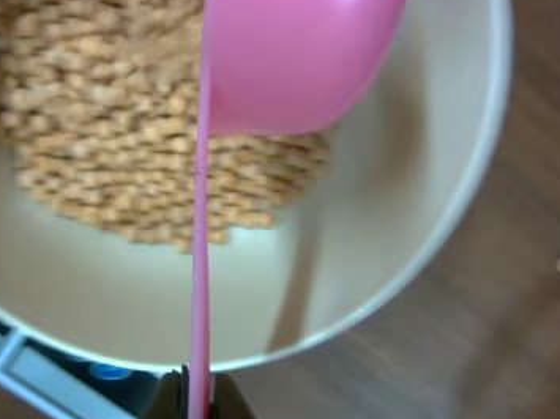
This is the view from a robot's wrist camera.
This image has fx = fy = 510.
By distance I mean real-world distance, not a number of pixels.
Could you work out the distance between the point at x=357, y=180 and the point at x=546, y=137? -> 5.1 inches
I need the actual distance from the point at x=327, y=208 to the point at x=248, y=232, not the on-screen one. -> 1.2 inches
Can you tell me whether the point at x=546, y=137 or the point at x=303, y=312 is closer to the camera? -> The point at x=303, y=312
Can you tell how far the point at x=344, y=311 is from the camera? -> 5.7 inches
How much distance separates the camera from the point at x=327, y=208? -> 7.3 inches
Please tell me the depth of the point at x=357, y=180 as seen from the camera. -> 7.2 inches
